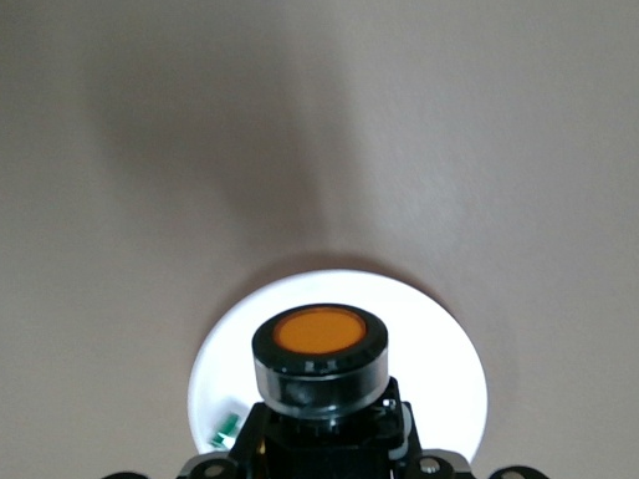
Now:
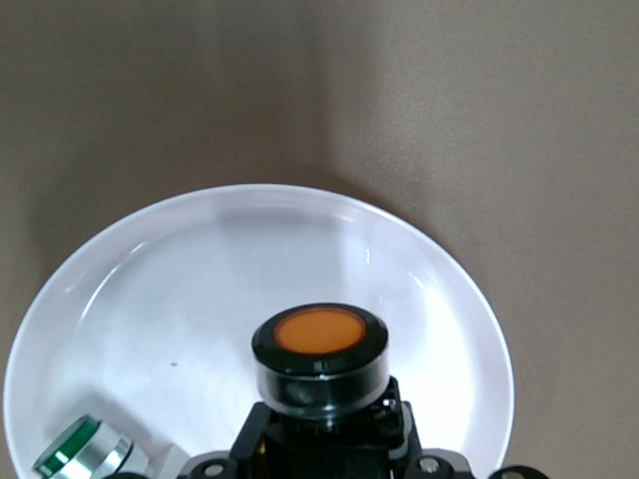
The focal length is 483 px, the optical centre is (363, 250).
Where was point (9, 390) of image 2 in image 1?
[190, 398]
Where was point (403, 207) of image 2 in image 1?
[400, 269]
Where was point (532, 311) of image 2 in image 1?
[492, 322]
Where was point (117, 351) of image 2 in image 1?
[243, 372]
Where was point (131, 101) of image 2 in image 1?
[241, 231]
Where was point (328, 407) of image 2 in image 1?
moved
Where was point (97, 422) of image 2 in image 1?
[236, 415]
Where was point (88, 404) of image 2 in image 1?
[229, 406]
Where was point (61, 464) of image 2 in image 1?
[222, 439]
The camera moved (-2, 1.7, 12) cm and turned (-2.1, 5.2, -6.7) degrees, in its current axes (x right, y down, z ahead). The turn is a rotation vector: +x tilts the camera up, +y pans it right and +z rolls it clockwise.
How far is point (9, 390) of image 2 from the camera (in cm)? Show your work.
Match in image 1: (190, 398)
Lens distortion: small
With the camera's turn undone = (190, 398) rotated by (2.1, -5.2, 6.7) degrees = (125, 360)
Shift in x = 125 - 9 = 116 px
Pixels from centre = 125 - 363 = -238 px
Depth = (focal length * move right - pixels from centre * move ahead) / shift = (483 * (-2) - (-238) * 12) / 116 = (-966 - (-2856)) / 116 = 1890 / 116 = 16.3 cm
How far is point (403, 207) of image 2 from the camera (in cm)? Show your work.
Match in image 1: (400, 269)
Lens distortion: small
With the camera's turn undone = (400, 269) rotated by (2.1, -5.2, 6.7) degrees = (355, 253)
Shift in x = 355 - 403 = -48 px
Pixels from centre = 355 - 363 = -8 px
Depth = (focal length * move right - pixels from centre * move ahead) / shift = (483 * (-2) - (-8) * 12) / (-48) = (-966 - (-96)) / (-48) = -870 / (-48) = 18.1 cm
